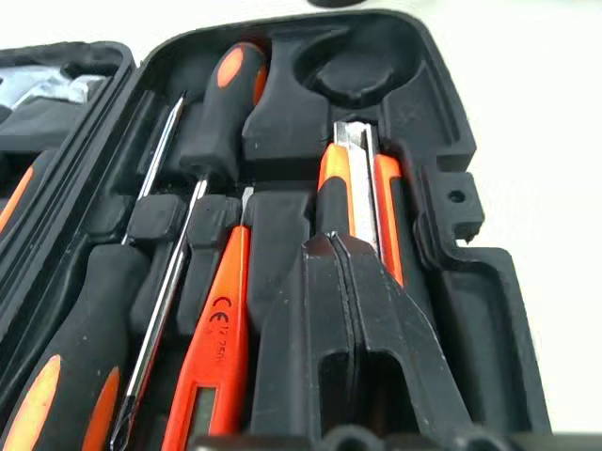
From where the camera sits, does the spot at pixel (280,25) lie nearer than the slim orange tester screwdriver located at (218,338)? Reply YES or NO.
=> NO
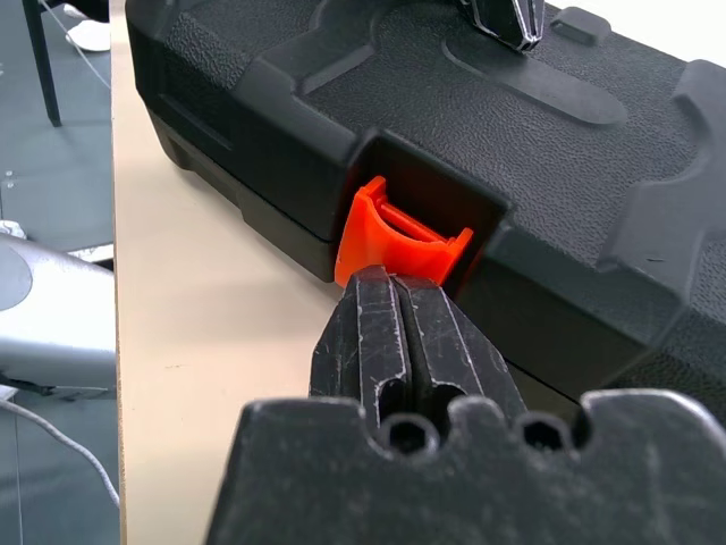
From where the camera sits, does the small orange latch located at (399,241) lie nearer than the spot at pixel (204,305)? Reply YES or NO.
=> YES
